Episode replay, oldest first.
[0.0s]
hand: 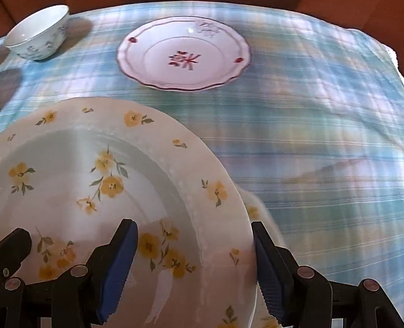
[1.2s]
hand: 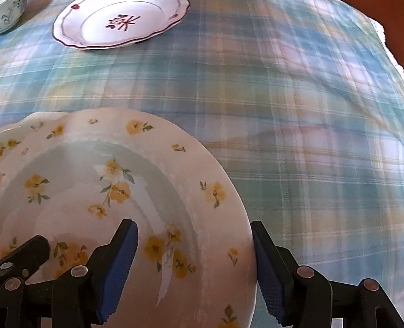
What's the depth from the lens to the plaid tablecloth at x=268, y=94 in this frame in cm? 23.6
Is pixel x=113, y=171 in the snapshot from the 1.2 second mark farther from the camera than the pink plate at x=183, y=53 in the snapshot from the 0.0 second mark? no
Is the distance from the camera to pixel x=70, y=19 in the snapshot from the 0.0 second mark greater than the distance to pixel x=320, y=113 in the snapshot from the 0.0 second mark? yes
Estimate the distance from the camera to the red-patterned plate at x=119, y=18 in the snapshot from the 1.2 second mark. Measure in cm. 26.9
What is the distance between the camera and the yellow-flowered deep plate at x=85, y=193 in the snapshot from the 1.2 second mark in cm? 13.5
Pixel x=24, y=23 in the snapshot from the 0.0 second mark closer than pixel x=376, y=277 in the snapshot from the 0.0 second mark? no
